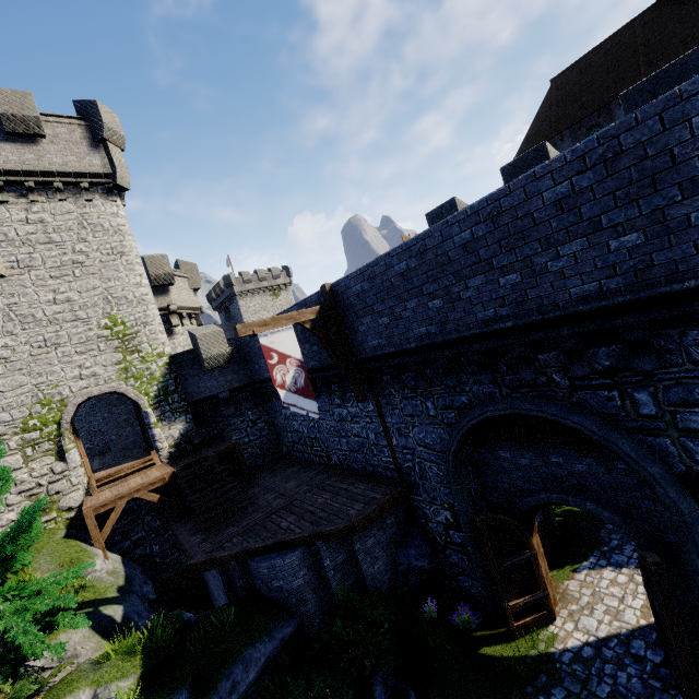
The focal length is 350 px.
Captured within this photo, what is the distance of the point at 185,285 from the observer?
24266 millimetres

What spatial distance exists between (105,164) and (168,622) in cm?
1944

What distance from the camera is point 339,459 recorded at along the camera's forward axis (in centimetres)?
1484

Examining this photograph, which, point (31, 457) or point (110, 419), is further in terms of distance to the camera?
point (110, 419)

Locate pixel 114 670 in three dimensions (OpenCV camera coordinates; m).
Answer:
(-5.27, 7.18, 7.82)

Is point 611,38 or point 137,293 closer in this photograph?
point 137,293

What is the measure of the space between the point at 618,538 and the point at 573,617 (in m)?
3.74

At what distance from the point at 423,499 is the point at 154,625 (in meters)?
8.02

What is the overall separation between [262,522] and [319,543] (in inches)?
110

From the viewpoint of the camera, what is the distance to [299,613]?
10.1 metres

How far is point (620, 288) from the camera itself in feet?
18.2

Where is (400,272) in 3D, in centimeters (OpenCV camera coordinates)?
(130, -197, 894)

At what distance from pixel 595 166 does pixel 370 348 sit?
6.73 m

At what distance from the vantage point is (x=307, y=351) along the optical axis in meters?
13.5

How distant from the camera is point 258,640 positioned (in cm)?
884

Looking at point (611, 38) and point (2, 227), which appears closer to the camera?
point (2, 227)

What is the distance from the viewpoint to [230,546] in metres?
11.0

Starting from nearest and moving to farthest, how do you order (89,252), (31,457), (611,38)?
(31,457), (89,252), (611,38)

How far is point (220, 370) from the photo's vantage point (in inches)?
706

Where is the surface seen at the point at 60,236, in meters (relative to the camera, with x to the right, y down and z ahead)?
(-13.22, -5.17, 15.99)

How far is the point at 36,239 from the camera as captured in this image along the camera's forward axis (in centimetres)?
1548

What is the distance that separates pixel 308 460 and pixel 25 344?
13165 mm

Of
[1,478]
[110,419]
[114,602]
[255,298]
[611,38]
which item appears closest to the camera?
[1,478]
